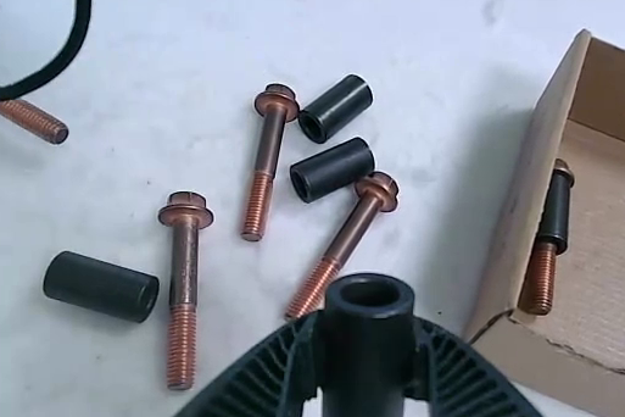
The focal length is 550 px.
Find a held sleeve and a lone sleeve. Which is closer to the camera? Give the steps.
Held sleeve: at (360, 374), depth ≈ 12.3 cm
Lone sleeve: at (102, 287), depth ≈ 19.8 cm
Comparison: 12.3 < 19.8
Closer: held sleeve
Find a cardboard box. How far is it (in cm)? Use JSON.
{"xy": [528, 215], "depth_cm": 20.7}
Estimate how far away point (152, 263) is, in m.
0.223
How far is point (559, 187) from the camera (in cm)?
25.2
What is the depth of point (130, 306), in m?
0.198
